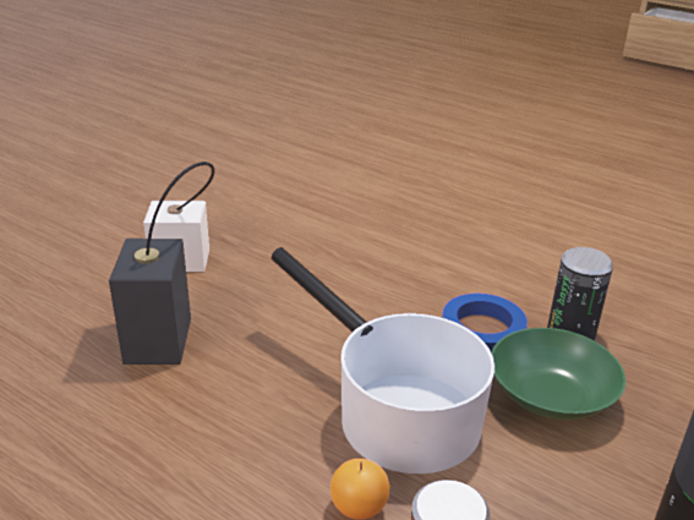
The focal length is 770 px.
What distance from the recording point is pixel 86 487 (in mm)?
813

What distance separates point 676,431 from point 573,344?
159 mm

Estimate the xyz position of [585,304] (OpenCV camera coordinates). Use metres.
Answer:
(0.310, 0.057, 0.999)

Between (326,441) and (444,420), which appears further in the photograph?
(326,441)

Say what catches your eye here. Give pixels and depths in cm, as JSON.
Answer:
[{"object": "can", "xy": [580, 291], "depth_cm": 99.1}, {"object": "pot", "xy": [408, 378], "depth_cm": 97.0}]

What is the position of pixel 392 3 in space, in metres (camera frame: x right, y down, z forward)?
(0.154, -0.869, 2.631)

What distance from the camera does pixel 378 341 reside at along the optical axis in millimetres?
937

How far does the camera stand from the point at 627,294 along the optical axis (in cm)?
115.2

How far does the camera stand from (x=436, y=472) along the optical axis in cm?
84.2

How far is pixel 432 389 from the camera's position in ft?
3.13

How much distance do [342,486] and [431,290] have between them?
0.44 meters

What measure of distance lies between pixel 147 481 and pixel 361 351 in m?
0.28

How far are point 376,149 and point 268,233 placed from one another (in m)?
0.40

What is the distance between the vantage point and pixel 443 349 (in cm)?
94.2

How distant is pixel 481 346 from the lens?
0.89 m

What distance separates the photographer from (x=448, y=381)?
3.145 feet
